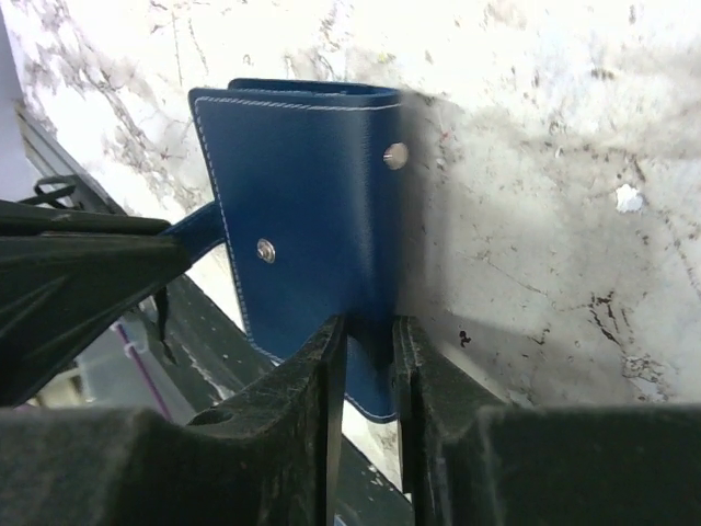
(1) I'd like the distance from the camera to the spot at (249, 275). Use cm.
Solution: 18.5
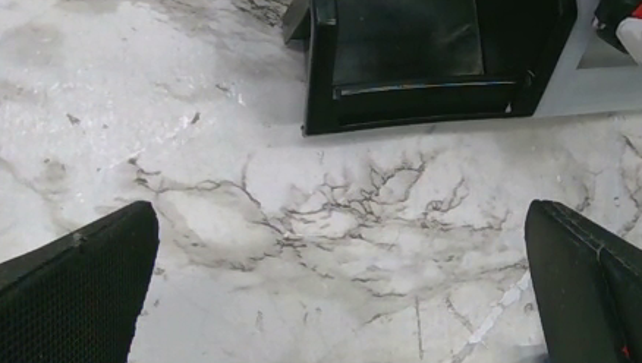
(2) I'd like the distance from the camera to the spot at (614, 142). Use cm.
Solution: 36.2
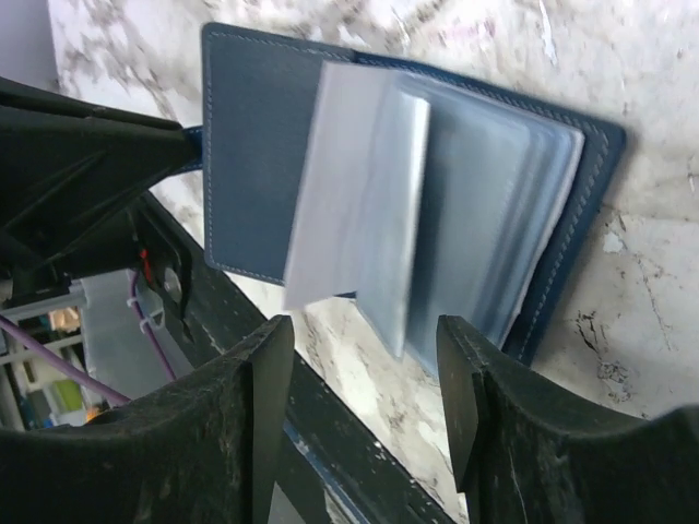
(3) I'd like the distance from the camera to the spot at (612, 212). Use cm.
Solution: 12.8
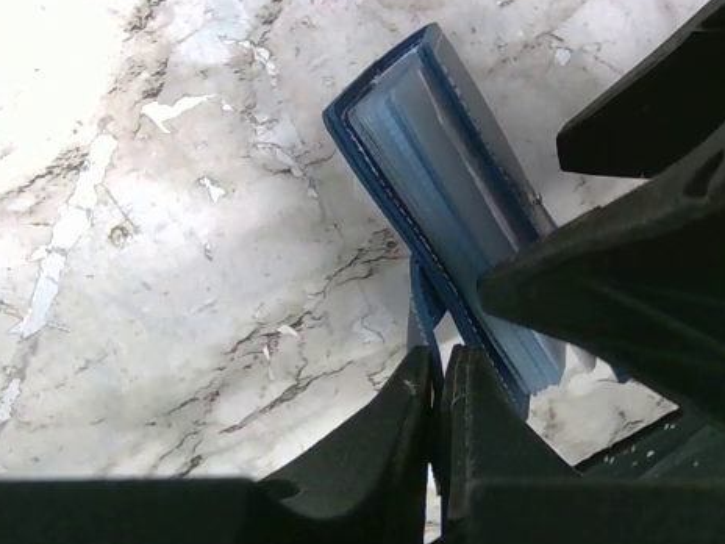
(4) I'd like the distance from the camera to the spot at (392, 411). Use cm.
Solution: 10.2
